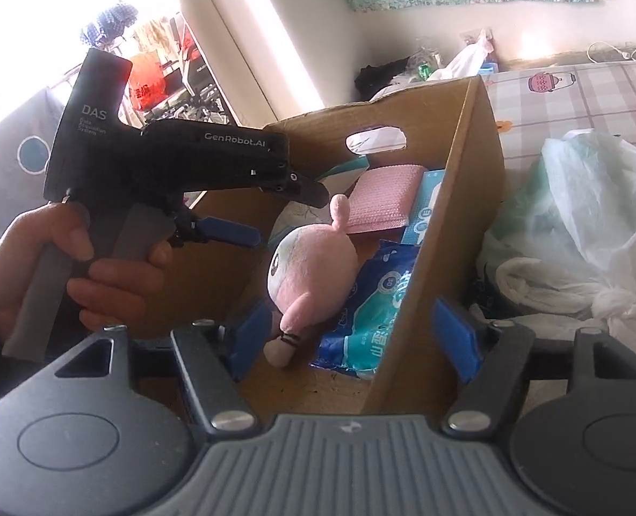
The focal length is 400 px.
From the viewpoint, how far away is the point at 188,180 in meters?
0.222

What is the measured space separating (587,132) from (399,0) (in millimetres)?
1704

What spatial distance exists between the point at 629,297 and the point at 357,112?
0.367 metres

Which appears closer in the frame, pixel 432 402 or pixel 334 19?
pixel 432 402

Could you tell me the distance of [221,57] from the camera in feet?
4.862

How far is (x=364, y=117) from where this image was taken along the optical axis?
1.461 ft

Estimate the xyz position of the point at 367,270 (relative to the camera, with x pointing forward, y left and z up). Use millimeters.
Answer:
(348, -43, -11)

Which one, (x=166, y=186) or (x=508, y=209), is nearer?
(x=166, y=186)

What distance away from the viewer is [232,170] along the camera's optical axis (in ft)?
0.737

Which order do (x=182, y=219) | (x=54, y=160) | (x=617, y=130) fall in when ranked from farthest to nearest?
1. (x=617, y=130)
2. (x=182, y=219)
3. (x=54, y=160)

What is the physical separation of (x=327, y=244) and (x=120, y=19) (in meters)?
2.156

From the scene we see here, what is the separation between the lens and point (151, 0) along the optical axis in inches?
77.71

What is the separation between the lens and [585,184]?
0.201 meters

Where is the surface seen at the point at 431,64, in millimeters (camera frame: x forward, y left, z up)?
(1638, -510, 876)

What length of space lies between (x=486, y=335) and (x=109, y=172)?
0.208 meters

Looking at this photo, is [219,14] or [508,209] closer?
[508,209]

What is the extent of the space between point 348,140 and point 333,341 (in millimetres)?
281

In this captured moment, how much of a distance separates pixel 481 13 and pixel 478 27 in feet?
0.234

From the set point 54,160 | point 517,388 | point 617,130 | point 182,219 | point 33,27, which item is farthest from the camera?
point 33,27

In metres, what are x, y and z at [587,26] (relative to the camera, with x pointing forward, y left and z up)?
(1.233, -1.158, 0.969)

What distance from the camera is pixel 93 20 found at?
5.348 feet

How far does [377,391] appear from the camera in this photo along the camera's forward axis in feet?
0.570

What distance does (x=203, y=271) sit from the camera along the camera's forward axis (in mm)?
408
